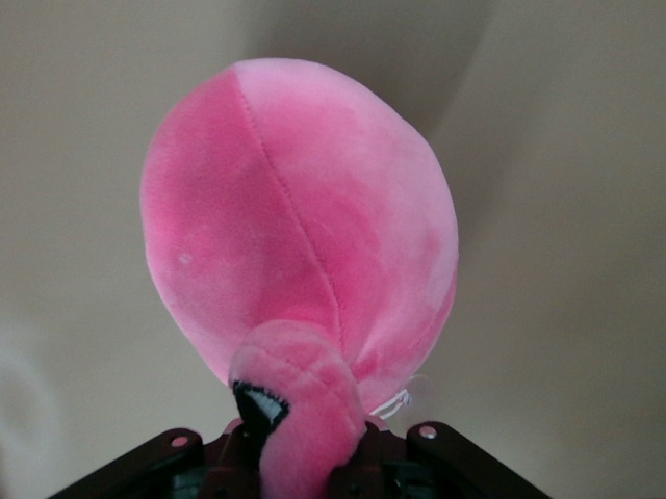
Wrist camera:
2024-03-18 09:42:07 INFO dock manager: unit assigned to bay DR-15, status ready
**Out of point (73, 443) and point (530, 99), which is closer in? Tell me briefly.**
Point (530, 99), by the look of it.

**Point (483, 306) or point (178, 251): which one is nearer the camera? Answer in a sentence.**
Point (178, 251) is closest.

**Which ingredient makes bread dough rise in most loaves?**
Yeast

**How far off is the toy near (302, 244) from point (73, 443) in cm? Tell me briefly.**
About 63.2 cm.

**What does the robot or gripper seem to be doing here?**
The gripper seems to be holding a soft pink toy.

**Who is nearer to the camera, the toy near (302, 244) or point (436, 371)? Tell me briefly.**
The toy near (302, 244), I think.

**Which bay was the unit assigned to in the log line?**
DR-15

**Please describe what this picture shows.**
A pink plush toy with a black and white patch sits between the black jaws of a gripper, in front of a plain pale surface.

